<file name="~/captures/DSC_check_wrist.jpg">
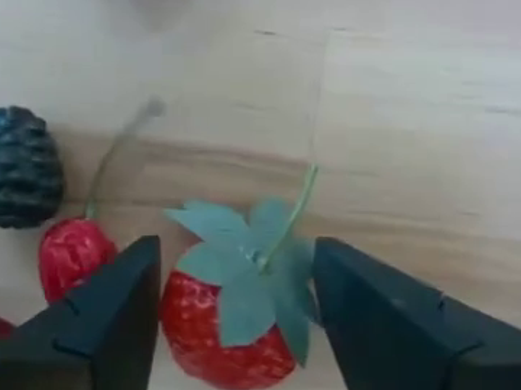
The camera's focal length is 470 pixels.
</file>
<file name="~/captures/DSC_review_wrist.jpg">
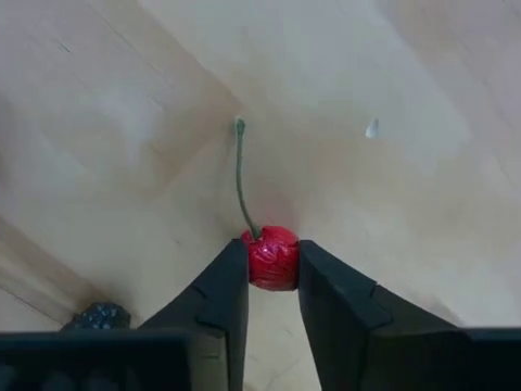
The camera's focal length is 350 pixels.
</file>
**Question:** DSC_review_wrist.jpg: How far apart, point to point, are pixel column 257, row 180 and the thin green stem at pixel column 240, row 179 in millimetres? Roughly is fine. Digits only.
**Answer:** 6

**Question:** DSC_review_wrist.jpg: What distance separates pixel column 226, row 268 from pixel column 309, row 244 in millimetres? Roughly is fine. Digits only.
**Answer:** 30

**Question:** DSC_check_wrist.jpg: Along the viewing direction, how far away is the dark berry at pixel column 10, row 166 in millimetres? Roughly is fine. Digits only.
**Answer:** 96

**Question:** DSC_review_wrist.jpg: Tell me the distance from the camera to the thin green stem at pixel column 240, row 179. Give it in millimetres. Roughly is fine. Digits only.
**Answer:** 119

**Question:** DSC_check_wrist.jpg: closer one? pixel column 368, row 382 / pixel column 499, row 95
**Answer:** pixel column 368, row 382

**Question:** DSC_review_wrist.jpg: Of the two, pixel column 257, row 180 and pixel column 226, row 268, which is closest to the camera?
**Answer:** pixel column 226, row 268

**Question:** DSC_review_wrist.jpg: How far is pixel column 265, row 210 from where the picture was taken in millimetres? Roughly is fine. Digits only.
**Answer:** 123

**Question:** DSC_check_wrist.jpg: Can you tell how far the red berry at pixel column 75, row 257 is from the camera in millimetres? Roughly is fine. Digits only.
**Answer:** 100

